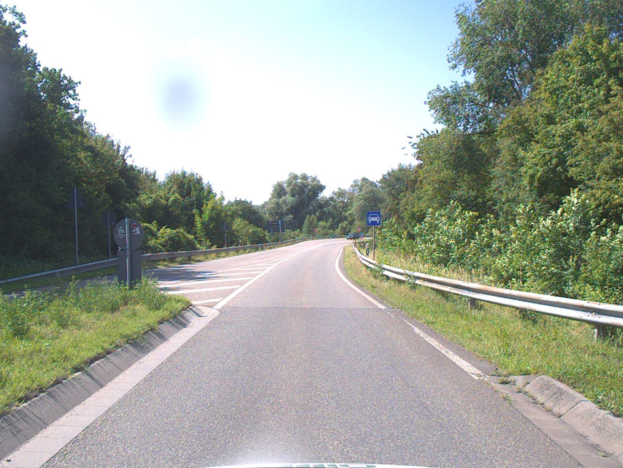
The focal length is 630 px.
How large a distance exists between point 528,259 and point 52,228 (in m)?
23.6

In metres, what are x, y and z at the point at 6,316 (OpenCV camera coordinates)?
(-3.61, 0.93, 7.35)

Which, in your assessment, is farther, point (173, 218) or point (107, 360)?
point (173, 218)

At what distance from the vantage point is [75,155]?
3338cm

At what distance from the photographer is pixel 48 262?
28151 mm

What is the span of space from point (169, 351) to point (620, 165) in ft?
44.8

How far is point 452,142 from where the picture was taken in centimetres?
3273

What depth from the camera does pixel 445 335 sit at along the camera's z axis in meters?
9.82

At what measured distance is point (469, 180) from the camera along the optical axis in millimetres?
37631

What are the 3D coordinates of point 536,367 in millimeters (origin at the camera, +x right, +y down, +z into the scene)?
(2452, 1381, 6927)

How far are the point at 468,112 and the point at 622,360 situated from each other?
2686 centimetres

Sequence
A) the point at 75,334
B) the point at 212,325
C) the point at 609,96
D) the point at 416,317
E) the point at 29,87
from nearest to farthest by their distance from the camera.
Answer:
1. the point at 75,334
2. the point at 212,325
3. the point at 416,317
4. the point at 609,96
5. the point at 29,87

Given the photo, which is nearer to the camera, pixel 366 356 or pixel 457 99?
pixel 366 356

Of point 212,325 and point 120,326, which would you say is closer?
point 120,326

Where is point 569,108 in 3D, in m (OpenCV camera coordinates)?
(9.31, -4.32, 22.98)

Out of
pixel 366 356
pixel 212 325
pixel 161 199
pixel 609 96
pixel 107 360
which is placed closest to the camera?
pixel 107 360

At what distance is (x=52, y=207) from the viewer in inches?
1179

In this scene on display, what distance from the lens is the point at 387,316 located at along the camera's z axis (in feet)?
39.5

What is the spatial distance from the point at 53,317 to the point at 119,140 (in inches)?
1365

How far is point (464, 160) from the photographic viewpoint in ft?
109

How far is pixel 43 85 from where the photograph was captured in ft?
90.5

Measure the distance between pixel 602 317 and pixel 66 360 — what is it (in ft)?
25.3

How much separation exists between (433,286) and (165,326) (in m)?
8.10
